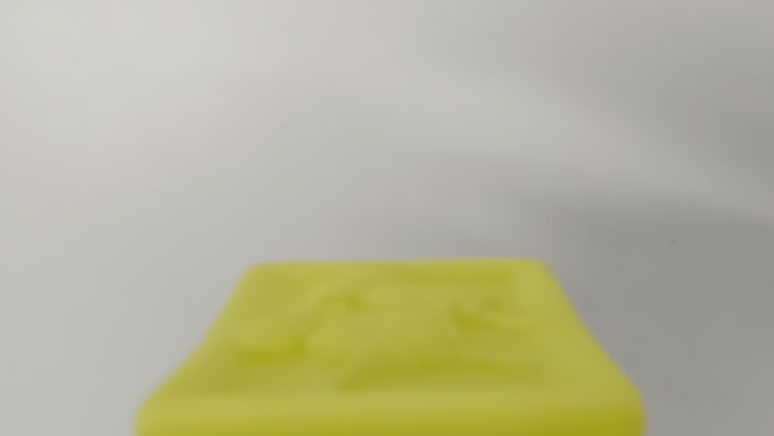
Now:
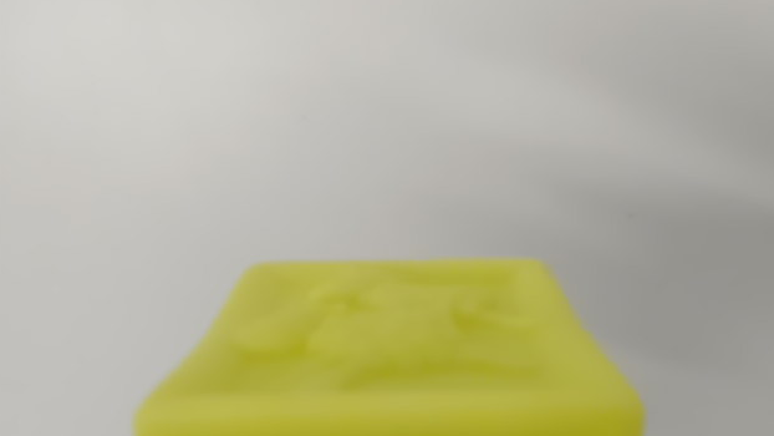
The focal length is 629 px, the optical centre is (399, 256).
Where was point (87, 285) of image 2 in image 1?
[30, 324]
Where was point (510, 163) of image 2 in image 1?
[530, 181]
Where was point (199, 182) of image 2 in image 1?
[160, 203]
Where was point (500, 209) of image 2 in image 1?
[518, 235]
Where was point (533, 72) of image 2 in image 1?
[558, 72]
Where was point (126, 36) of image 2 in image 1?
[68, 30]
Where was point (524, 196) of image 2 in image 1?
[546, 219]
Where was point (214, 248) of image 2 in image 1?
[179, 281]
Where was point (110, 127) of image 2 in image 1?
[51, 138]
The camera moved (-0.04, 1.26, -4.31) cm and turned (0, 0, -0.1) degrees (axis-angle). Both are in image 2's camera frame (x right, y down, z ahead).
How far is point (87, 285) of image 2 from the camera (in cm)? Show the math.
Same point in image 1: (30, 324)
Lens distortion: small
Corrected for the turn = (30, 324) rotated by (0, 0, 0.1) degrees = (30, 323)
Shift in x = 30 - 87 = -57 px
Pixels from centre = 30 - 399 = -369 px
Depth = (focal length × move right - pixels from centre × move ahead) / shift = (629 × (-0.04) - (-369) × (-4.31)) / (-57) = (-25.16 - 1590.39) / (-57) = -1615.55 / (-57) = 28.3 cm
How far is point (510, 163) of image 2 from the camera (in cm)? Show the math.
Same point in image 1: (530, 181)
Lens distortion: small
Corrected for the turn = (530, 181) rotated by (0, 0, 0.1) degrees = (530, 181)
Shift in x = 530 - 510 = 20 px
Pixels from centre = 530 - 399 = 131 px
Depth = (focal length × move right - pixels from centre × move ahead) / shift = (629 × (-0.04) - 131 × (-4.31)) / 20 = (-25.16 - (-564.61)) / 20 = 539.45 / 20 = 27.0 cm
